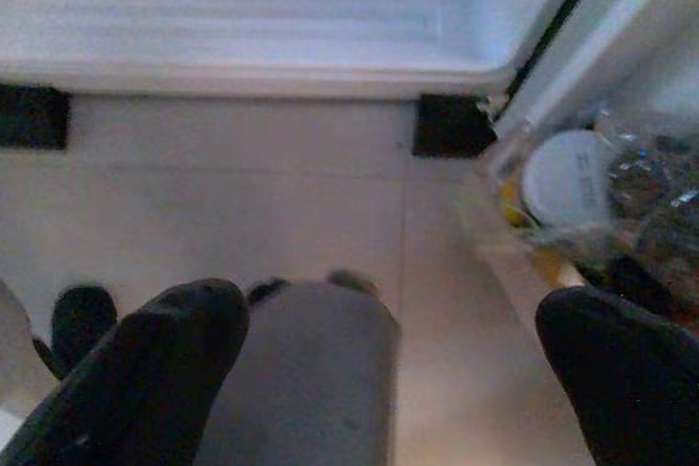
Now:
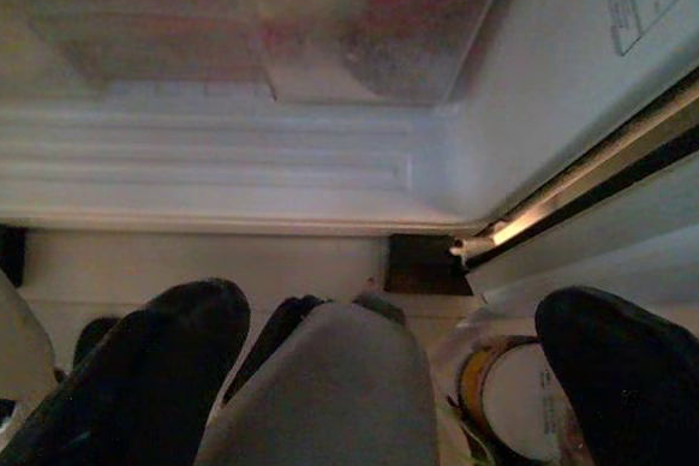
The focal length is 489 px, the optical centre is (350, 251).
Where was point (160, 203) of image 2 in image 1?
[202, 48]
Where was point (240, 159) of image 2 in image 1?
[278, 7]
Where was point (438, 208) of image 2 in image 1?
[465, 55]
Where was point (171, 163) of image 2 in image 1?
[212, 11]
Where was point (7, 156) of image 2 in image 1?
[58, 5]
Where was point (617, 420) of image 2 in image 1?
on the gripper
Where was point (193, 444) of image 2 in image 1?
on the gripper
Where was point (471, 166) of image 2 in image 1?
[498, 10]
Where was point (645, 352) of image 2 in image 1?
on the gripper
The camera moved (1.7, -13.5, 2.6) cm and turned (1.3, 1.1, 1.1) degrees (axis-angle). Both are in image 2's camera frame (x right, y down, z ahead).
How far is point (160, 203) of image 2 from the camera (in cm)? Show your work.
Same point in image 1: (202, 48)
Lens distortion: small
With the camera's turn undone = (202, 48) rotated by (-1.3, -1.1, -1.1) degrees = (189, 63)
Parallax in y = 63 - 203 = -140 px
Pixels from centre = 63 - 251 = -188 px
Depth = (focal length × move down - pixels from centre × move ahead) / parallax = (489 × (-13.5) - (-188) × 2.6) / (-140) = (-6601.5 - (-488.8)) / (-140) = -6112.7 / (-140) = 43.7 cm
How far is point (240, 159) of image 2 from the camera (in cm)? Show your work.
Same point in image 1: (278, 7)
Lens distortion: small
With the camera's turn undone = (278, 7) rotated by (-1.3, -1.1, -1.1) degrees = (265, 21)
Parallax in y = 21 - 159 = -138 px
Pixels from centre = 21 - 251 = -230 px
Depth = (focal length × move down - pixels from centre × move ahead) / parallax = (489 × (-13.5) - (-230) × 2.6) / (-138) = (-6601.5 - (-598)) / (-138) = -6003.5 / (-138) = 43.5 cm
